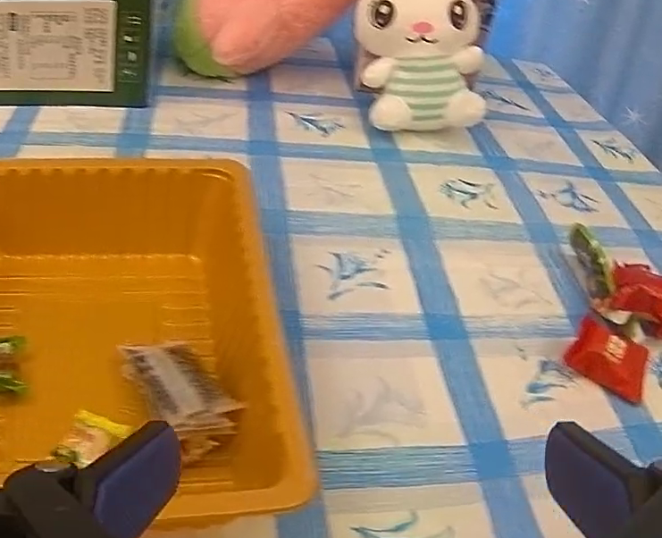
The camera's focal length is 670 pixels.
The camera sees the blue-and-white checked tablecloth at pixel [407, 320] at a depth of 463 mm.
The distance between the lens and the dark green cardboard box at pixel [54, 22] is 563 mm.
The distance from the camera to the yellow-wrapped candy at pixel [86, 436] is 333 mm.
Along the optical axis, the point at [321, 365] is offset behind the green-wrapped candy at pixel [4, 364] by 66 mm.
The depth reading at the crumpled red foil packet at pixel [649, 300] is 464 mm.
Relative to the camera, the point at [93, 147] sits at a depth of 566 mm.
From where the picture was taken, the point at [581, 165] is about 682 mm away.
